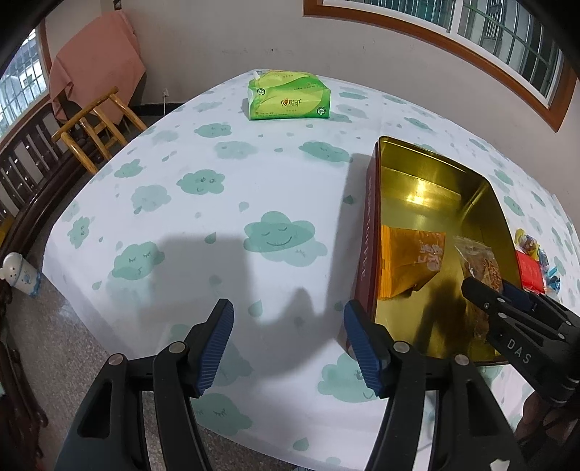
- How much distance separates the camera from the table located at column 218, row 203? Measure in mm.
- Depth: 229 millimeters.
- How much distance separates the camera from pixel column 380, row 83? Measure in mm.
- Depth: 862 millimeters.
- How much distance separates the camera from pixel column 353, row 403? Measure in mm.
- Depth: 132 millimeters.
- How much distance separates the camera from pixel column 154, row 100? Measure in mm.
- Depth: 1538 millimeters.
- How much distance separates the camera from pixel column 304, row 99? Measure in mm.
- Depth: 297 millimeters.
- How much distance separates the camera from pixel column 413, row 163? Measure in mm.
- Depth: 239 millimeters.
